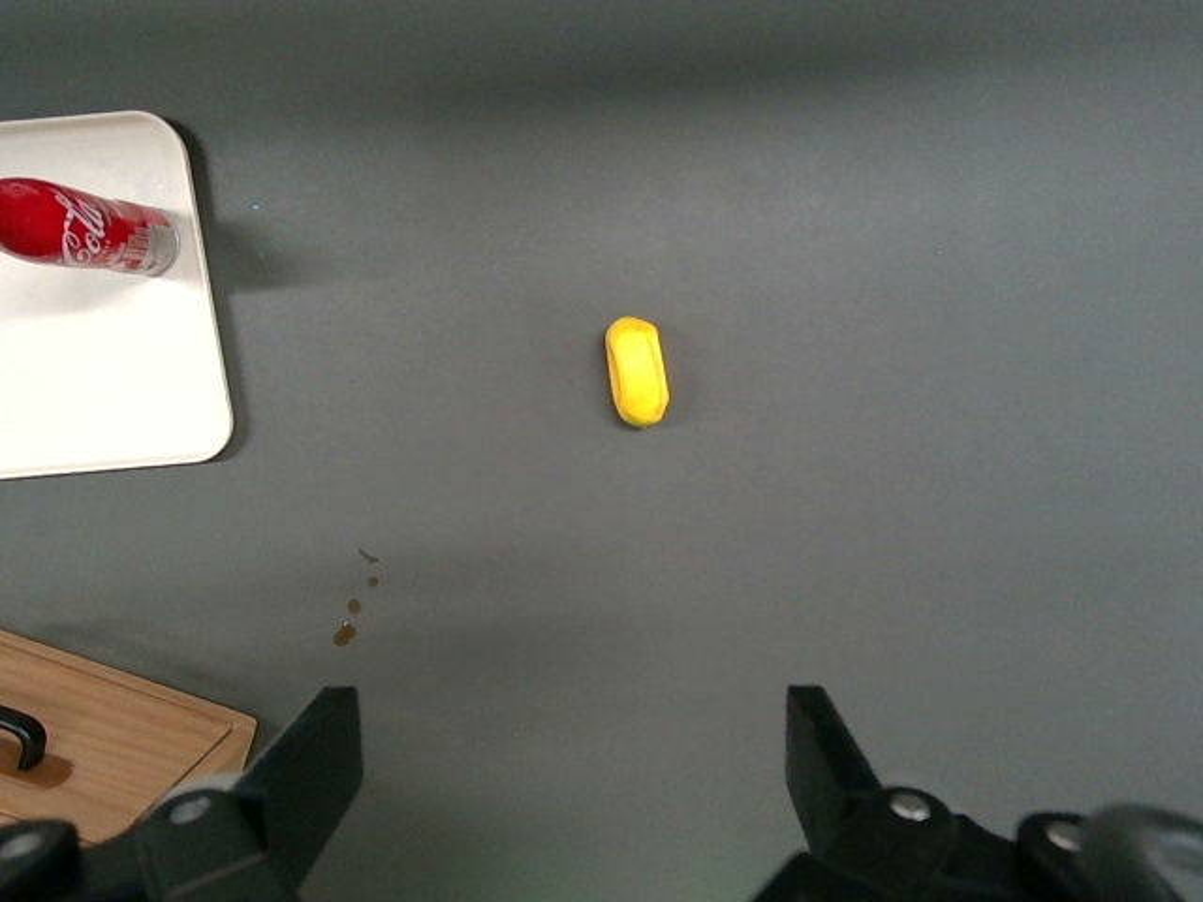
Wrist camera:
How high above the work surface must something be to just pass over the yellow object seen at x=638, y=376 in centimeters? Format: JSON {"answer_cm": 4.6}
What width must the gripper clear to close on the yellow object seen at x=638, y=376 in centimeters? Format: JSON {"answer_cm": 4.2}
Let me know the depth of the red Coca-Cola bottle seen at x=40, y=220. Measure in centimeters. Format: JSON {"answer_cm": 43.6}
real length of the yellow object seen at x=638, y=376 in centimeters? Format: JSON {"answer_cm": 8.4}
